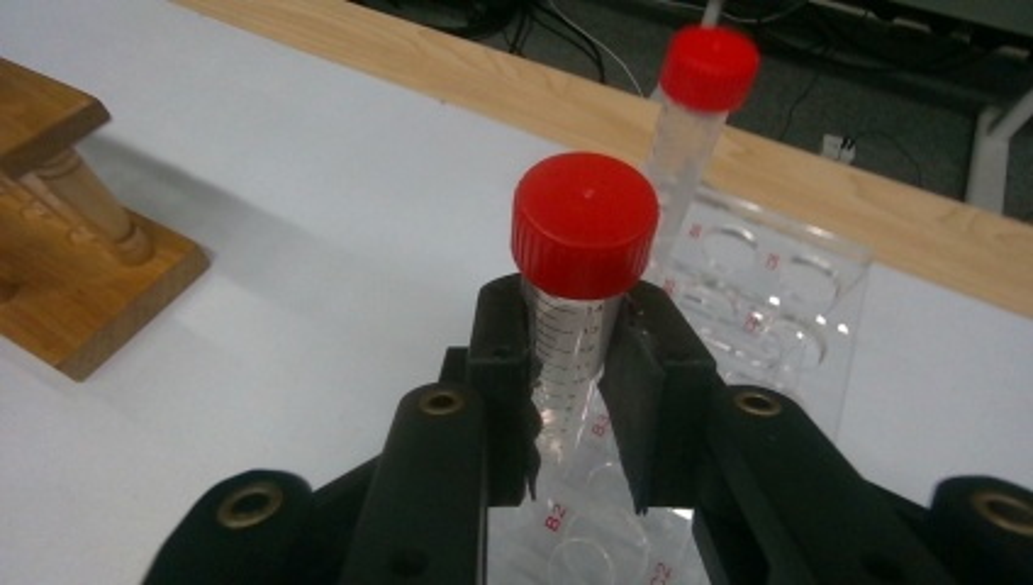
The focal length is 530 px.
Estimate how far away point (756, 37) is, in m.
1.553
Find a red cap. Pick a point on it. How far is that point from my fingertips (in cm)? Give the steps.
Where the fingertips would meet: pixel (557, 322), depth: about 11.2 cm
Red cap: pixel (585, 213), depth: about 6.1 cm
Forward = object depth - fingertip depth = 6.1 - 11.2 = -5.1 cm
Right of the fingertips: about -0.1 cm
Down from the fingertips: about -1.6 cm
Distance = sqrt(forward^2 + right^2 + down^2) = sqrt((-5.1)^2 + (-0.1)^2 + (-1.6)^2) = 5.3 cm
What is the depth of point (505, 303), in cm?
8.7
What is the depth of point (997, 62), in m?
1.532
